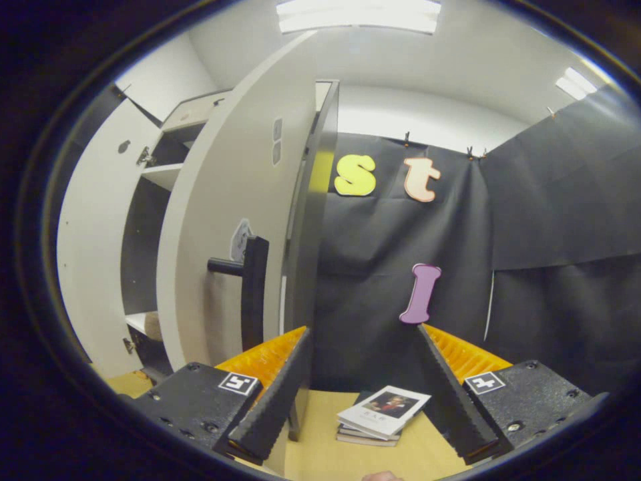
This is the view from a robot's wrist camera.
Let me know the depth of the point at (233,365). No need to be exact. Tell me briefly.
The depth of the point at (233,365) is 4 in.
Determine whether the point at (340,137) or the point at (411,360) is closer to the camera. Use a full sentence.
Between the point at (411,360) and the point at (340,137), the nearer to the camera turns out to be the point at (411,360).
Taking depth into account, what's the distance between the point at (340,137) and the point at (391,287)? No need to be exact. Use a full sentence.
The estimated distance from the point at (391,287) to the point at (340,137) is 34 in.
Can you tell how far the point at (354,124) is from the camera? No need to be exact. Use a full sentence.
The camera sees the point at (354,124) at a depth of 41 in.
